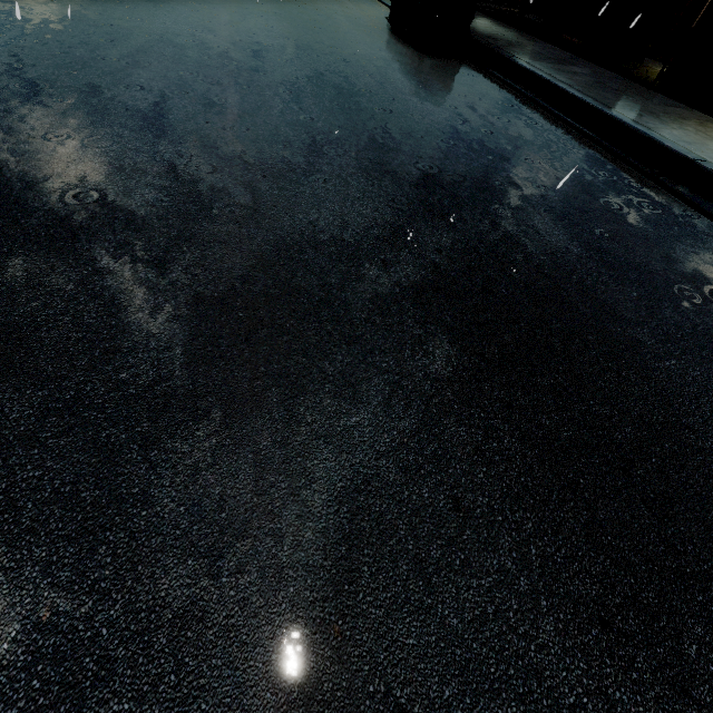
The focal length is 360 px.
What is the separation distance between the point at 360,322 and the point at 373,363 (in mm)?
334

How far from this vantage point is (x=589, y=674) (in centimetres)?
129

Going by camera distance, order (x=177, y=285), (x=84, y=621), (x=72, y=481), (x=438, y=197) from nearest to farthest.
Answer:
1. (x=84, y=621)
2. (x=72, y=481)
3. (x=177, y=285)
4. (x=438, y=197)

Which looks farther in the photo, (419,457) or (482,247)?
(482,247)

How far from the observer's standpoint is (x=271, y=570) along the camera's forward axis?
53.2 inches

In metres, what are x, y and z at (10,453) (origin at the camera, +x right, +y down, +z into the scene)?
(-1.44, 0.41, 1.48)

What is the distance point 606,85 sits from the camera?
712 cm

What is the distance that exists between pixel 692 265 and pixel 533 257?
1694 mm

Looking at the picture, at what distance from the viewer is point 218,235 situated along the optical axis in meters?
2.63

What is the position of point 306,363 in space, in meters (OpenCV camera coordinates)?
(-0.28, 0.04, 2.00)

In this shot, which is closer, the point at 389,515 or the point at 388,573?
the point at 388,573

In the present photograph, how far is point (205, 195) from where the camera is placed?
116 inches

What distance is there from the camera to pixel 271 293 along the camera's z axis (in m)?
2.32

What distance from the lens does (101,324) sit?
197 centimetres

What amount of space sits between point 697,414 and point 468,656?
2032mm

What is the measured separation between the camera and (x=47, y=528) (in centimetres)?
134

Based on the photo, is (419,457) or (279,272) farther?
(279,272)

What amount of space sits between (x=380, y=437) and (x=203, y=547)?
879 mm

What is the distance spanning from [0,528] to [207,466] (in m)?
0.72

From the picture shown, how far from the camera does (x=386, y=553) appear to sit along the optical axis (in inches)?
56.9

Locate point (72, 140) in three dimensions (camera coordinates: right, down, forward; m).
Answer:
(-2.56, -1.95, 3.22)

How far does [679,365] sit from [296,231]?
9.50 ft

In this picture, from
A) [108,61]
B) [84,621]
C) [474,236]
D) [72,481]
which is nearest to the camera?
[84,621]
